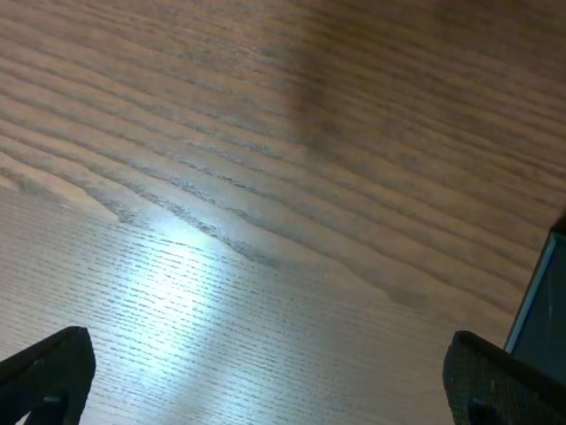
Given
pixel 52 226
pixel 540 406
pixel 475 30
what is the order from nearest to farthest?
pixel 540 406 < pixel 475 30 < pixel 52 226

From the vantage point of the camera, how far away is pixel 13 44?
0.194 m

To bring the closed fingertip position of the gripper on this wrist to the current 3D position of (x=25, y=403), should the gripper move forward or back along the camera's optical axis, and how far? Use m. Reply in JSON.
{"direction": "back", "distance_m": 0.026}

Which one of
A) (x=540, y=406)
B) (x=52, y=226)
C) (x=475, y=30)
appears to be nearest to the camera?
(x=540, y=406)

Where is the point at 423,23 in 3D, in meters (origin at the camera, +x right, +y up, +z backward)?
(0.067, 0.091, -0.186)

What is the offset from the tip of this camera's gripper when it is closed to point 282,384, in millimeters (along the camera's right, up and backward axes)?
(4, -73, -142)

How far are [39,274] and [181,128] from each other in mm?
127

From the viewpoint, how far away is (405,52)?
0.189m

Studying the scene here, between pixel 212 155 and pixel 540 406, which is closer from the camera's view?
pixel 540 406

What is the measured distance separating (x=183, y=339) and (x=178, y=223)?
0.074 m

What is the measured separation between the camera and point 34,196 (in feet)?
0.699

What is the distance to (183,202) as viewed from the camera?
211 mm

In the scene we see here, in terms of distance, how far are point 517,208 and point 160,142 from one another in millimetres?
192

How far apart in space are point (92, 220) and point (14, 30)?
0.107 m

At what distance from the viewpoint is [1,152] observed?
0.208m

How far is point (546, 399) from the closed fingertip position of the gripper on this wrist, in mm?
57

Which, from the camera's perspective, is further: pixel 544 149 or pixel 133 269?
pixel 133 269

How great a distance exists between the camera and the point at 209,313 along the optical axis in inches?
8.94

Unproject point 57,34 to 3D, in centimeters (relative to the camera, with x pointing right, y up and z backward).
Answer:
(-11.7, 9.2, -19.2)

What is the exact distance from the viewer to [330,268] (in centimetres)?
21.8

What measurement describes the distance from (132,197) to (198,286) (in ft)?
0.208

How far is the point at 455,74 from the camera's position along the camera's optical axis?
0.191 m

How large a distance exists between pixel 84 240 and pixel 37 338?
78 mm

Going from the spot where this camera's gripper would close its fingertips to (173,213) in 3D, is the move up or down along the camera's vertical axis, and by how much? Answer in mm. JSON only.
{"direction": "up", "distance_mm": 34}

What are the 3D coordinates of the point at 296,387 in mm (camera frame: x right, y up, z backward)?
(8, -109, -237)

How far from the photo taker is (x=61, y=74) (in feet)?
0.645

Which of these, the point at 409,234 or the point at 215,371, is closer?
the point at 409,234
